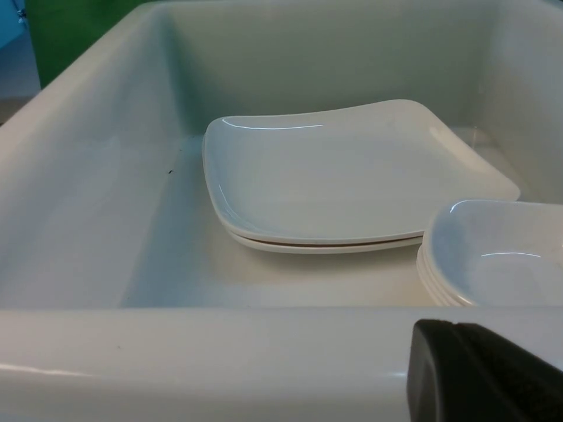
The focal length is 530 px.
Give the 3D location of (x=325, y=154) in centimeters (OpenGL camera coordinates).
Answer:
(4.2, 5.5, -51.7)

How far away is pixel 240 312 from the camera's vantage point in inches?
5.88

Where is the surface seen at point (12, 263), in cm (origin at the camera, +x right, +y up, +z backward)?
(-12.3, -2.4, -23.8)

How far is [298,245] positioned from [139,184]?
0.145 metres

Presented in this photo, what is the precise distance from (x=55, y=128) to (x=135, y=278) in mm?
132

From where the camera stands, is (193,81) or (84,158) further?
(193,81)

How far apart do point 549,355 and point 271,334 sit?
0.069 meters

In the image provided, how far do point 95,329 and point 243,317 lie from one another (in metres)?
0.041

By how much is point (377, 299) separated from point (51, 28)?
47.9cm

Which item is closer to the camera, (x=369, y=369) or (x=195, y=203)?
(x=369, y=369)

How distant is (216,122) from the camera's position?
0.545 metres

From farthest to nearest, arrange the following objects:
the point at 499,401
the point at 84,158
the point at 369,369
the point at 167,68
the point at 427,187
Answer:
the point at 167,68 > the point at 427,187 > the point at 84,158 > the point at 369,369 > the point at 499,401

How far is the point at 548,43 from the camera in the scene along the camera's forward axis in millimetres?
464

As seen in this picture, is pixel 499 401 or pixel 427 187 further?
pixel 427 187

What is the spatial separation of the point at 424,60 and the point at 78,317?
1.695 feet

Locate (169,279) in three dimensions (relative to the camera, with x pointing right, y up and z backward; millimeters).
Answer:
(-82, -51, -383)

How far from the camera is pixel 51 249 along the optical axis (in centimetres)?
27.5

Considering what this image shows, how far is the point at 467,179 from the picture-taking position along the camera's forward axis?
1.516 ft

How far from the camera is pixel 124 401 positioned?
13.2cm

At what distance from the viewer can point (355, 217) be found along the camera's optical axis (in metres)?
0.428

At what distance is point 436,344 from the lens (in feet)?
0.336

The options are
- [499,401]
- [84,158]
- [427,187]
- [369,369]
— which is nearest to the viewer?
[499,401]

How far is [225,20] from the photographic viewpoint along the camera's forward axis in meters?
0.553
